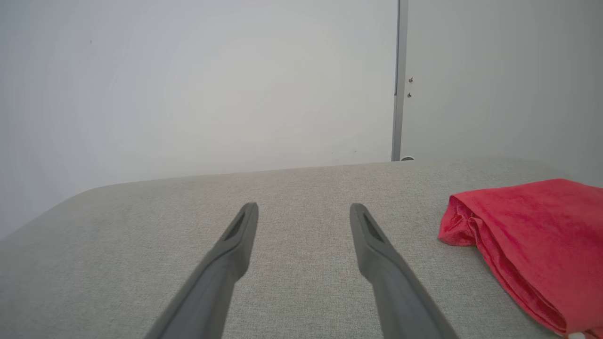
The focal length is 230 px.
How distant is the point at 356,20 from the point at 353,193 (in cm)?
40.9

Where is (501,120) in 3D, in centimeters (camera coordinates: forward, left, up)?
(59.8, -52.9, 12.5)

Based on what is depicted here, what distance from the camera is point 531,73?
0.537 metres

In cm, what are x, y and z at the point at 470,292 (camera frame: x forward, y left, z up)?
(19.8, -14.9, -10.9)

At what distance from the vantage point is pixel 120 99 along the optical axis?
68.0 cm

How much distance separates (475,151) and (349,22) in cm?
48.9

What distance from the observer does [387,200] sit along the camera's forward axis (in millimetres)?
327

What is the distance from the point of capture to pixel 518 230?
0.697 ft

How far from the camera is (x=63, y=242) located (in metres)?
0.361

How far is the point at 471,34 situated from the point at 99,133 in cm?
108.9

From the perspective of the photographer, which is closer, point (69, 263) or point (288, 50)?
point (69, 263)

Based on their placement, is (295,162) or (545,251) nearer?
(545,251)

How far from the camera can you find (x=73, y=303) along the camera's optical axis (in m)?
0.251

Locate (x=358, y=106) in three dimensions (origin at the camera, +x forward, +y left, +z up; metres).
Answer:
(0.604, -0.152, 0.161)

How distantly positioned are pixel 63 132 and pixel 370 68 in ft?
3.280

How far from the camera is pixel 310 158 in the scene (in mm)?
689

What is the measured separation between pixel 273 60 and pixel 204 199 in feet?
1.254

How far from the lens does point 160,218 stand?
36.8 cm

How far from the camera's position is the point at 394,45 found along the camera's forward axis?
530mm

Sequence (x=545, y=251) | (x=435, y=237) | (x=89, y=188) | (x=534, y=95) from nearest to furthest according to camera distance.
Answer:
(x=545, y=251) → (x=435, y=237) → (x=534, y=95) → (x=89, y=188)

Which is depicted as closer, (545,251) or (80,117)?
(545,251)

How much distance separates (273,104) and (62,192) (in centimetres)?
93.9

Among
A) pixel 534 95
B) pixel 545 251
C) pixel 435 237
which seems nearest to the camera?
pixel 545 251
